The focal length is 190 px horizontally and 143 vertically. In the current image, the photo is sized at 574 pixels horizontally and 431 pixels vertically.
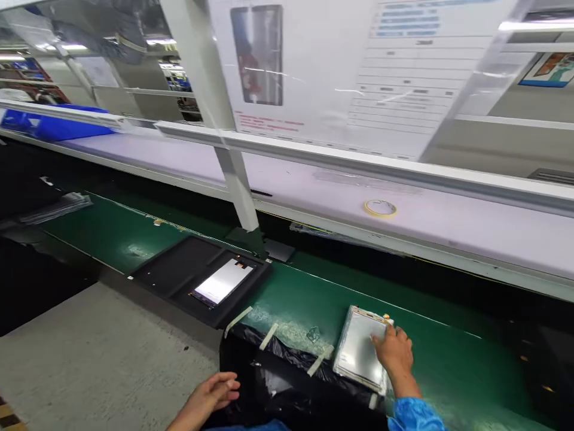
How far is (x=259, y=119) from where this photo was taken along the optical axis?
0.29 meters

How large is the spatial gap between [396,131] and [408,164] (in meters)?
0.06

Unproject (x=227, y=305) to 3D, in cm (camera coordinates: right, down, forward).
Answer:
(-20.0, 40.1, 66.1)

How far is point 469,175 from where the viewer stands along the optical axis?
200mm

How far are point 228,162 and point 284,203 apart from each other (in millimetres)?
210

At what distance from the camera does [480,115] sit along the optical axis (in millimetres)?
578

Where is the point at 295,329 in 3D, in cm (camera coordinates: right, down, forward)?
(3.3, 52.7, 66.6)

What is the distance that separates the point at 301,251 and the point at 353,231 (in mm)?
531

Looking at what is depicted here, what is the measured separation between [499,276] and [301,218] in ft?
1.54

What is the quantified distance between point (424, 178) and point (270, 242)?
87.5 centimetres

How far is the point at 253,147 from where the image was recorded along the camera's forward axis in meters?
0.32

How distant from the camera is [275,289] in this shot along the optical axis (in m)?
0.81

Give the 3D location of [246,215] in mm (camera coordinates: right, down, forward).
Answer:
(-124, 0, 590)

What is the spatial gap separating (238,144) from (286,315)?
770 millimetres

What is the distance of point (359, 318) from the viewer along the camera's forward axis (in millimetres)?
646

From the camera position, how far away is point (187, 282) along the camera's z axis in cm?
74.5

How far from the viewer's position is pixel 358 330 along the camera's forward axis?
0.63 m

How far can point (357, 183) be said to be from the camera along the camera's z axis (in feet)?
2.03
